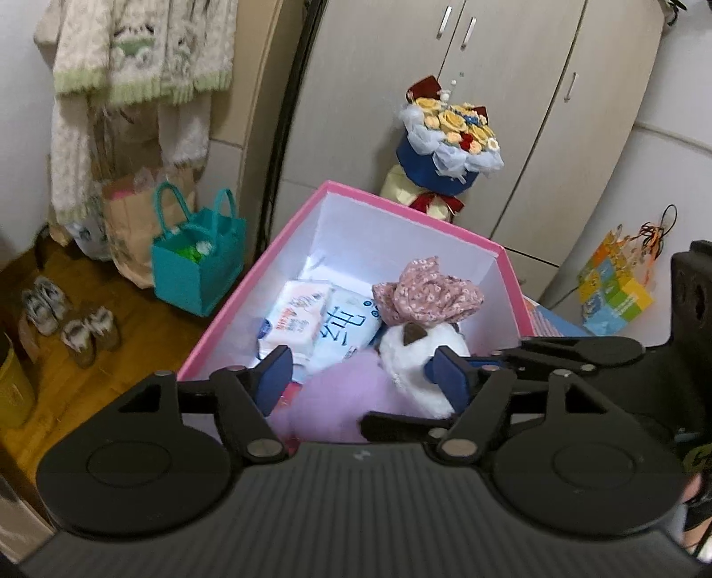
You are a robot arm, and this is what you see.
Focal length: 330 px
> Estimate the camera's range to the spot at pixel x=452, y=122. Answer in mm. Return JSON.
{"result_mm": 633}
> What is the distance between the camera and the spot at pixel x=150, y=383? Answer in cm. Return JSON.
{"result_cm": 7.8}
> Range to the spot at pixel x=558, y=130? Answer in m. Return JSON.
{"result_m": 0.825}
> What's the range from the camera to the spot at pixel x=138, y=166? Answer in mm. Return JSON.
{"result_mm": 1016}
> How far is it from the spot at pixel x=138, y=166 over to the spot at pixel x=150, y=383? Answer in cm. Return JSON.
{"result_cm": 130.1}
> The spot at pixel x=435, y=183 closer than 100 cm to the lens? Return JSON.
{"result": true}
